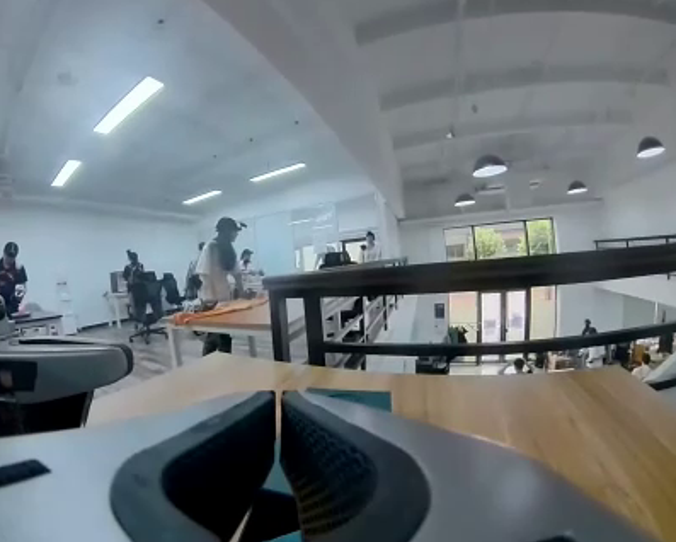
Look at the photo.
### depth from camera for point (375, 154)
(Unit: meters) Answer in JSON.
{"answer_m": 3.57}

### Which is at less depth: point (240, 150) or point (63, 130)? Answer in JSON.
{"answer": "point (63, 130)"}

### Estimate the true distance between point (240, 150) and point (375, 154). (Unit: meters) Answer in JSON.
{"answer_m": 3.17}

